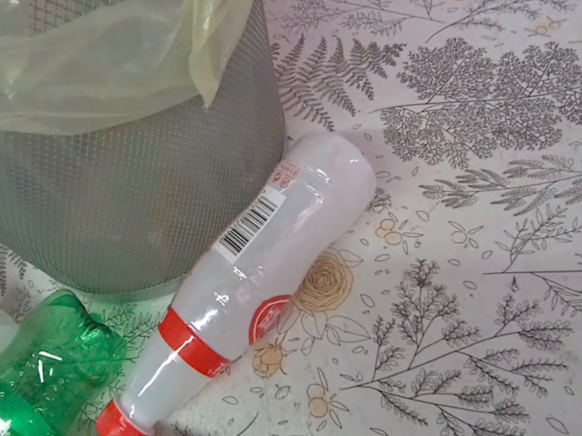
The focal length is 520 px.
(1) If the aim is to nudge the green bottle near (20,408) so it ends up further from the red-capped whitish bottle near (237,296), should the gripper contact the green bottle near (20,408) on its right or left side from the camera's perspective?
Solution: Right.
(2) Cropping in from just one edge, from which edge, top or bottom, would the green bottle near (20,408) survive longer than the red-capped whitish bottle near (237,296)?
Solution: Top.
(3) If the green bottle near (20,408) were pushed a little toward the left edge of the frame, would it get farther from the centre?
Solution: Yes.
